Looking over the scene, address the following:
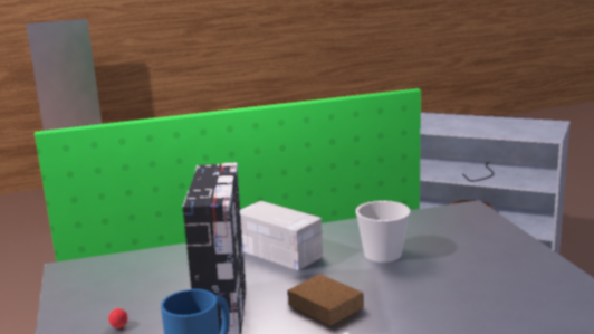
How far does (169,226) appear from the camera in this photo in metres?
1.622

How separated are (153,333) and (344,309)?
0.892ft

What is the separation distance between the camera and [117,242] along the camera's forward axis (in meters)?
1.601

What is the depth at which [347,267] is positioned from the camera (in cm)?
120.1

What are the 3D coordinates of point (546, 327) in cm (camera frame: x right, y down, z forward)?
(33.6, 21.7, 100.5)

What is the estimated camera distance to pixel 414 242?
1.280 m

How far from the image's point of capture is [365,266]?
1.202 meters

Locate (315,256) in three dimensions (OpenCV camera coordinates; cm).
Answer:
(3.1, 14.9, 122.5)

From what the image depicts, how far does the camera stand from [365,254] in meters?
1.232

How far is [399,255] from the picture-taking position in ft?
4.007

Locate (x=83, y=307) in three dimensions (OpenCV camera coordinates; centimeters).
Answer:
(-32.6, 21.5, 110.6)

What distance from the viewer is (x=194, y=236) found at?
93.0 cm

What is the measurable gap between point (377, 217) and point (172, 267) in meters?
0.358

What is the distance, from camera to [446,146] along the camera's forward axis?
260.8 centimetres

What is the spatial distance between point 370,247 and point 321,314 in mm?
208
